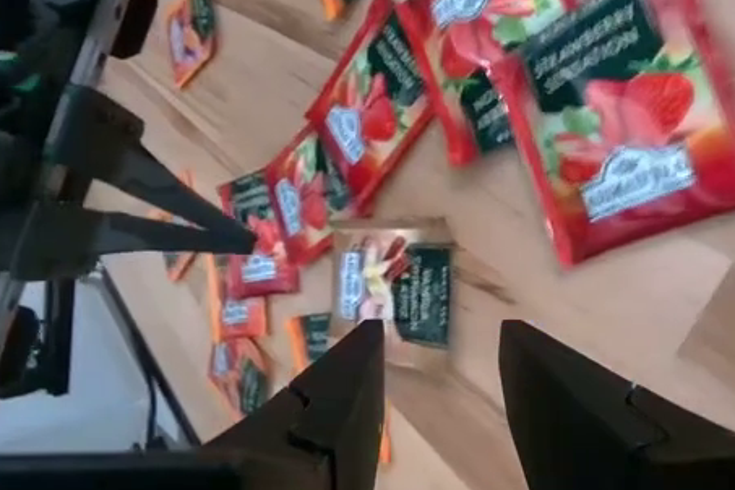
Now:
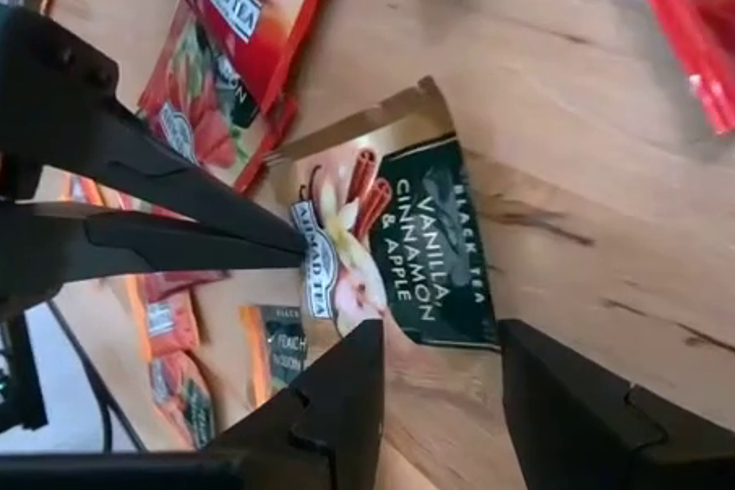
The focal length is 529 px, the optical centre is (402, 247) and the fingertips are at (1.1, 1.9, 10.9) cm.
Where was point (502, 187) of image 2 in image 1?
[477, 270]
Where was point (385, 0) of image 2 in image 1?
[435, 167]
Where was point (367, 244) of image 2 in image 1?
[389, 285]
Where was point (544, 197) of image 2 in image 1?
[496, 278]
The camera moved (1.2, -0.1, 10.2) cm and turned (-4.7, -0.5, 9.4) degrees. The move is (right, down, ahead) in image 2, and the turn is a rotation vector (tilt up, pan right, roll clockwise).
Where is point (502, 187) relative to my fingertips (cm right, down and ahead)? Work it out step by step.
In image 1: (477, 270)
Lens distortion: small
Without the rotation = (477, 270) rotated by (4.7, 0.5, -9.4) degrees = (481, 214)
Parallax in y = 214 − 187 = 27 px
Pixels from centre = 214 − 247 = -33 px
Depth = (focal length × move down − pixels from centre × move ahead) / parallax = (529 × (-0.1) − (-33) × 10.2) / 27 = (-52.9 − (-336.6)) / 27 = 283.7 / 27 = 10.5 cm
Right of the camera = (x − centre x) × depth / focal length = (502 − 402) × 10.5 / 529 = 2.0 cm
Down from the camera = (y − centre y) × depth / focal length = (187 − 247) × 10.5 / 529 = -1.2 cm
From the fingertips = (right, down, depth) − fingertips = (2.0, -1.2, 10.5) − (1.1, 1.9, 10.9) = (0.9, -3.1, -0.4) cm
Would the fingertips close on that exact spot? no
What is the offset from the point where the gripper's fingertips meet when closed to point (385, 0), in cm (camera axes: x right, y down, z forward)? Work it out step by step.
In image 1: (435, 167)
Lens distortion: small
Without the rotation = (435, 167) rotated by (4.7, 0.5, -9.4) degrees = (423, 117)
Parallax in y = 117 − 0 = 117 px
Pixels from centre = 117 − 247 = -130 px
Depth = (focal length × move down − pixels from centre × move ahead) / parallax = (529 × (-0.1) − (-130) × 10.2) / 117 = (-52.9 − (-1326)) / 117 = 1273.1 / 117 = 10.9 cm
Right of the camera = (x − centre x) × depth / focal length = (385 − 402) × 10.9 / 529 = -0.4 cm
Down from the camera = (y − centre y) × depth / focal length = (0 − 247) × 10.9 / 529 = -5.1 cm
From the fingertips = (right, down, depth) − fingertips = (-0.4, -5.1, 10.9) − (1.1, 1.9, 10.9) = (-1.5, -7.0, 0.0) cm
Would the fingertips close on that exact spot? no
